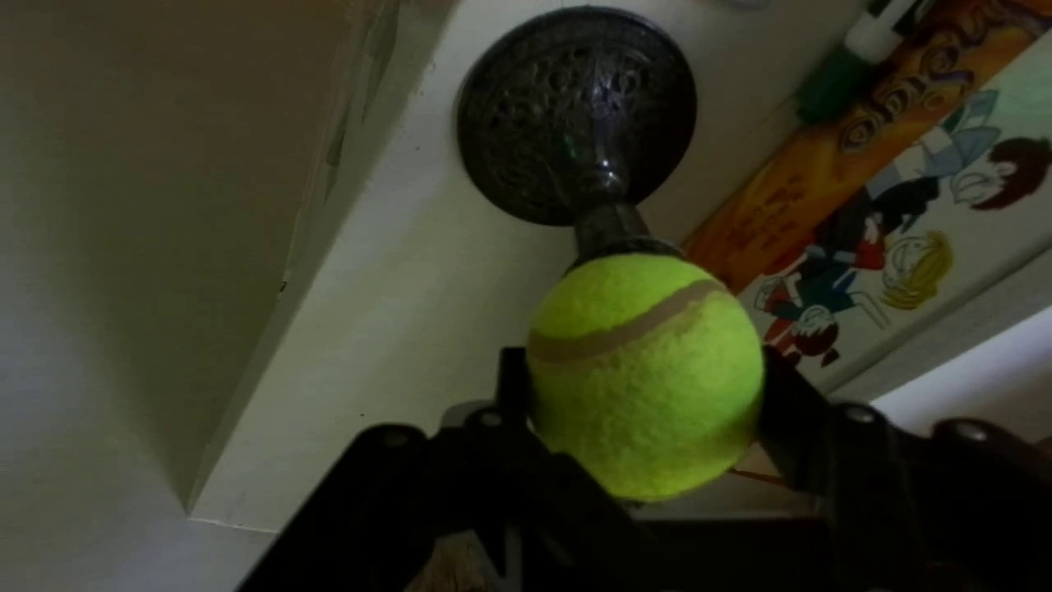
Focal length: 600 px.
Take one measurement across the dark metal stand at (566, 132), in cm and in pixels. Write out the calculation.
Actual size ≈ 9.3 cm
Opposite edges: (457, 119), (686, 148)
Apparent size = √((686 - 457)² + (148 - 119)²) = 231 px
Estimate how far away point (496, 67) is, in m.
0.21
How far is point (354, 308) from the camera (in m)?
0.30
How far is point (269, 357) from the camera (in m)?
0.33
